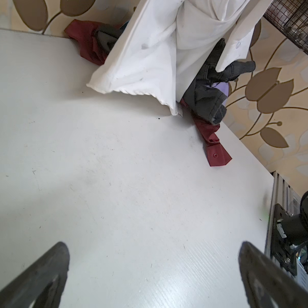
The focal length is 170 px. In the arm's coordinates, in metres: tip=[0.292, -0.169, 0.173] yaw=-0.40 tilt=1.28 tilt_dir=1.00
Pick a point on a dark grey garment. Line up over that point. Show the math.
Dark grey garment: pixel (207, 98)
Spot straight below the gripper: (85, 294)
Gap right in the picture ≈ 0.187 m
Gap up in the picture ≈ 0.377 m
Picture right, in the arm's axes = (cos(yaw), sin(yaw)) = (cos(-0.40), sin(-0.40)) = (0.921, -0.389)
Picture up, in the arm's axes = (-sin(yaw), cos(yaw)) = (0.389, 0.921)
Move = gap right × picture right + gap up × picture up = 0.187 × (0.921, -0.389) + 0.377 × (0.389, 0.921) = (0.319, 0.274) m
Target = tip + move = (0.292, -0.169) + (0.319, 0.274) = (0.611, 0.105) m
Distance to move = √(0.319² + 0.274²) = 0.421 m
Lined up before the move (within 0.02 m)? 0.421 ≥ 0.02, so no
